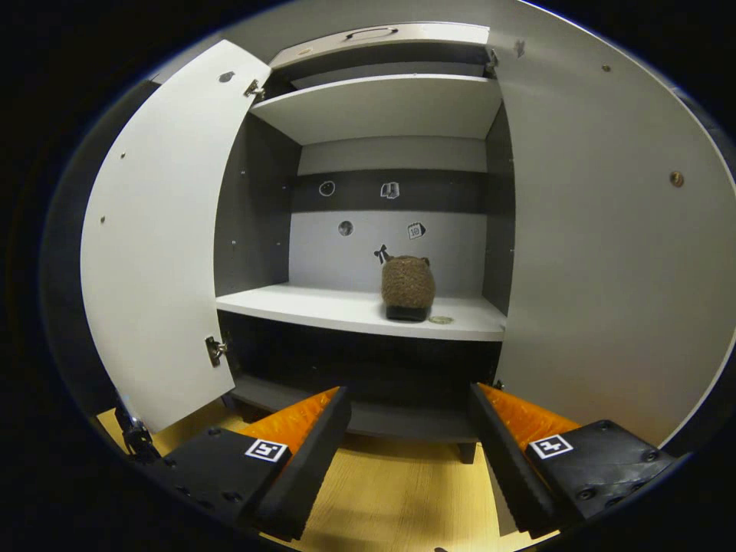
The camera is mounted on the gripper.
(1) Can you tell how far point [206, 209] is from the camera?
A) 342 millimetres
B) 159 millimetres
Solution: A
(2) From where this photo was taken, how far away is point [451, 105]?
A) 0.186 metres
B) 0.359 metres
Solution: B
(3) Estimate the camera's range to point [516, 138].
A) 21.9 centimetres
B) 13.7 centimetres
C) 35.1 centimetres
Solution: A
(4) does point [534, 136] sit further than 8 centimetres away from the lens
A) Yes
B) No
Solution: A
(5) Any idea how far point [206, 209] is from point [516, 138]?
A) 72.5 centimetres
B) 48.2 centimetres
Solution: B
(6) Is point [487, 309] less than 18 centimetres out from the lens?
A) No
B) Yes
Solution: A
